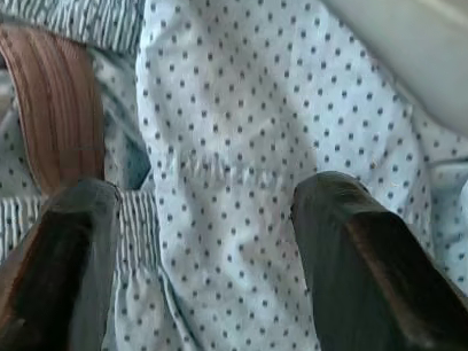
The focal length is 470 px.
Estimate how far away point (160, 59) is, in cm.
15.8
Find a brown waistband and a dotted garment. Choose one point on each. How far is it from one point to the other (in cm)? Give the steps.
Brown waistband: at (57, 117), depth ≈ 16.4 cm
Dotted garment: at (262, 123), depth ≈ 16.3 cm
Offset across the image ≈ 7.1 cm
Depth offset = 16.4 − 16.3 = 0.1 cm
Distance = √(offset across the image² + depth offset²) = √(7.1² + 0.1²) = 7.1 cm
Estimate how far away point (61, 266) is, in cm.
6.5
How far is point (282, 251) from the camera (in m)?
0.16
